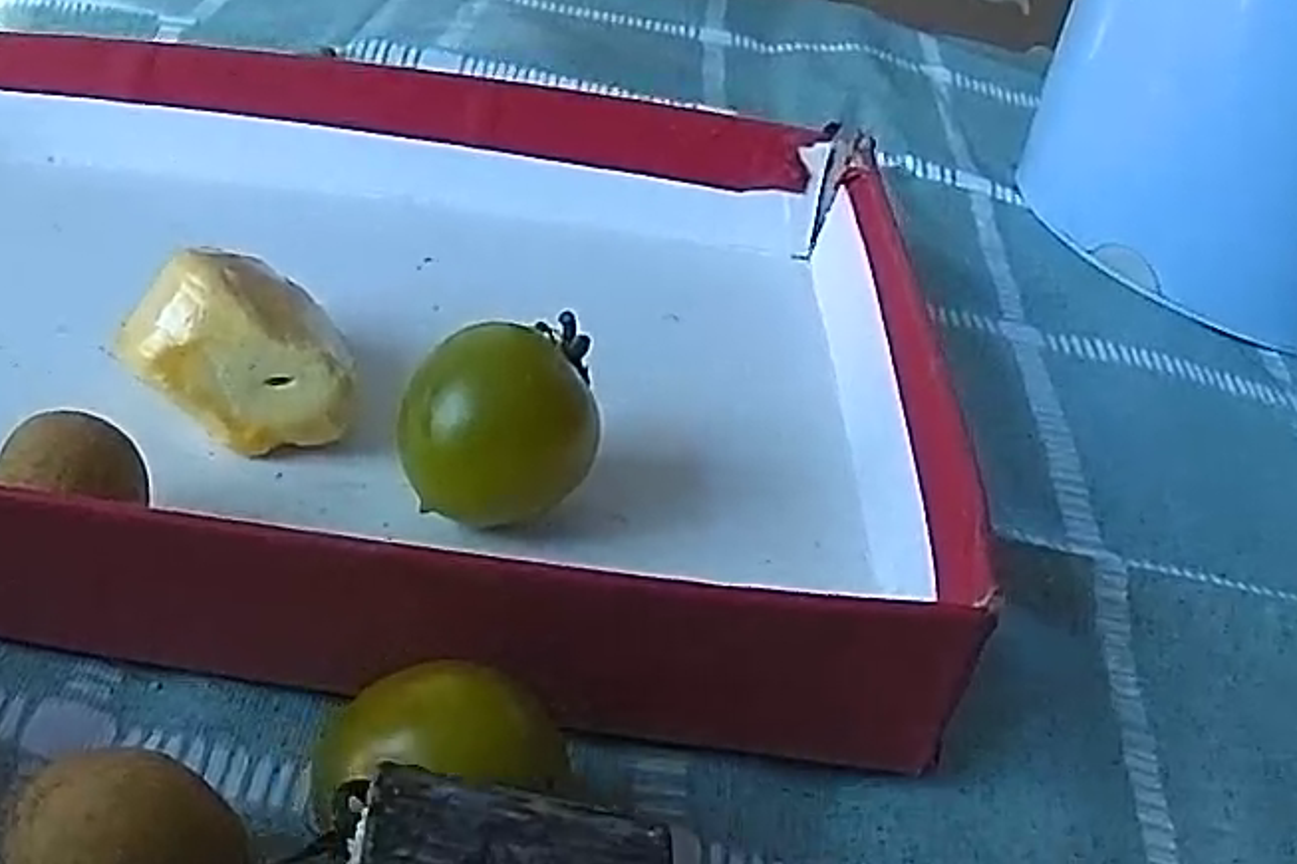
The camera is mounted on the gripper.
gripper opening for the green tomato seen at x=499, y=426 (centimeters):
3.5
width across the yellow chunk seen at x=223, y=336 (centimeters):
3.2
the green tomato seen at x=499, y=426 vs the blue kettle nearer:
green tomato
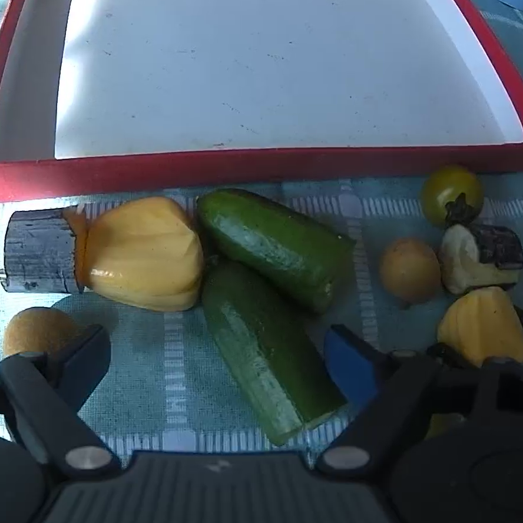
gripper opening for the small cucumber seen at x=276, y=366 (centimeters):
3.2
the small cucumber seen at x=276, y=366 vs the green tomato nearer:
small cucumber
